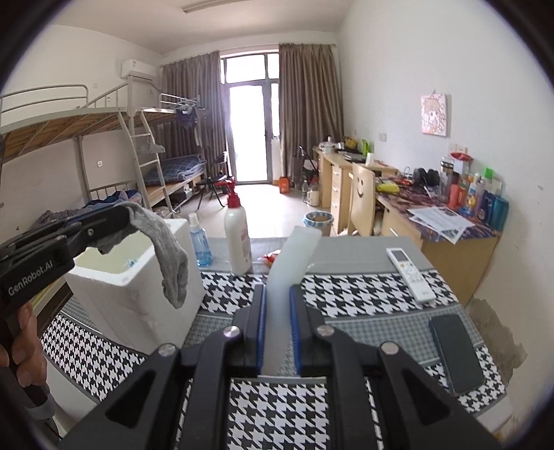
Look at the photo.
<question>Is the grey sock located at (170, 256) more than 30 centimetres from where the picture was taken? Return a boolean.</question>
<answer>false</answer>
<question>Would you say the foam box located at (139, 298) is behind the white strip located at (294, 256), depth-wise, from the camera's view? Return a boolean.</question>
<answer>true</answer>
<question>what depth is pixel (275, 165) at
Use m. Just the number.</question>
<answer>3.883</answer>
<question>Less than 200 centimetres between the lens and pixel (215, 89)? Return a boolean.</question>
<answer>false</answer>
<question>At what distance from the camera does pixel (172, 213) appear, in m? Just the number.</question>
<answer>2.156</answer>
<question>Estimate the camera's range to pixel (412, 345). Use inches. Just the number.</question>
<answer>10.2</answer>
